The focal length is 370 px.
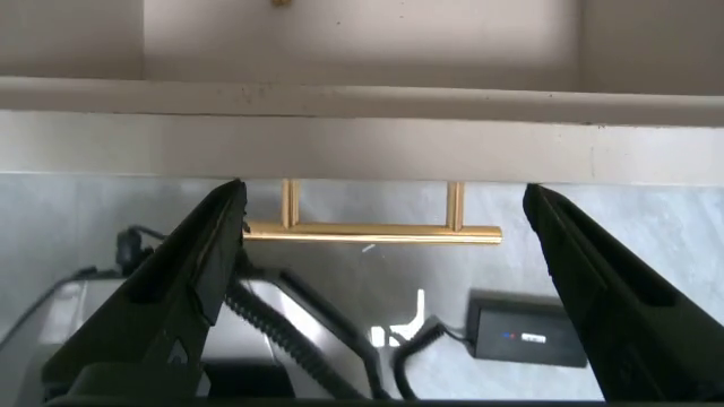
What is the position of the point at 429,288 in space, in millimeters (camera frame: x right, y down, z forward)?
(130, 167, 694)

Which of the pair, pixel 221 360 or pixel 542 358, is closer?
pixel 221 360

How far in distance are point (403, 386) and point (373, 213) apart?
1.155 feet

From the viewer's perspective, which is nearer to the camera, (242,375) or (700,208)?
(242,375)

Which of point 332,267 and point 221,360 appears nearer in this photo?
point 221,360

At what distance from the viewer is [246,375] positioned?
0.43 meters

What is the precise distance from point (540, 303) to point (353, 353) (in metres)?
0.43

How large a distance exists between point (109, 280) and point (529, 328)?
2.198 feet

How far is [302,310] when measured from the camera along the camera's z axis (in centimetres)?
44.0

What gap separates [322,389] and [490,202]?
0.42 m

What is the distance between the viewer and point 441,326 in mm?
708

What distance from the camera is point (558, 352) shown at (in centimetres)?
69.0

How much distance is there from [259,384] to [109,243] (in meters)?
0.43

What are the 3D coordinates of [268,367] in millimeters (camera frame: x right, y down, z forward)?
(-107, 197, 431)

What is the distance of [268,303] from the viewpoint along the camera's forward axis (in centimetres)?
42.6

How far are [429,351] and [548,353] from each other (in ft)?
0.73

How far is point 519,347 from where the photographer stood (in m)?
0.69

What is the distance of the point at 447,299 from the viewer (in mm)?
698

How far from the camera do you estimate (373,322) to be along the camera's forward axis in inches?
27.85

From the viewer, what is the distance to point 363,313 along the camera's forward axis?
0.70 metres

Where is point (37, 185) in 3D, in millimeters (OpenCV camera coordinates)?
(-585, -25, 665)
